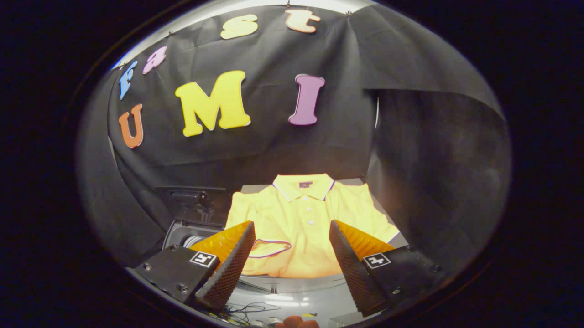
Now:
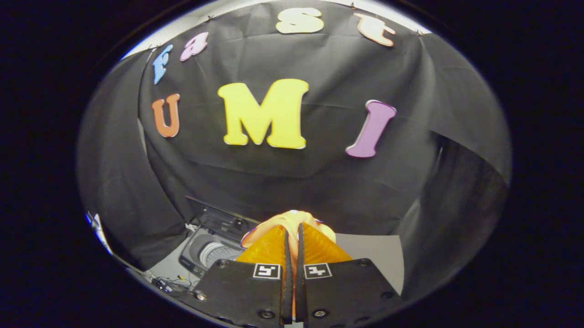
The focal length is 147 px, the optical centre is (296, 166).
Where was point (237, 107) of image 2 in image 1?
[191, 102]
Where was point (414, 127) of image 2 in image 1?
[345, 89]
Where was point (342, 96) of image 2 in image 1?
[274, 76]
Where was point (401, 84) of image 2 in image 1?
[325, 58]
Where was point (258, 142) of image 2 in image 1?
[211, 127]
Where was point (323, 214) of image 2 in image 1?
hidden
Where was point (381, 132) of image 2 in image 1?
[316, 99]
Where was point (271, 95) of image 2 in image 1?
[217, 87]
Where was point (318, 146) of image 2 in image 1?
[263, 121]
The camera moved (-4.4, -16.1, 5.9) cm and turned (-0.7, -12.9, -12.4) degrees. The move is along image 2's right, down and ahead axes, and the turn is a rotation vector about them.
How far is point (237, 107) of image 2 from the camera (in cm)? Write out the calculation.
Match in image 1: (191, 102)
Lens distortion: too large to triangulate
Estimated depth: about 52.4 cm
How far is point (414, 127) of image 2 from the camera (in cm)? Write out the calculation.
Match in image 1: (345, 89)
Lens distortion: too large to triangulate
Estimated depth: about 41.6 cm
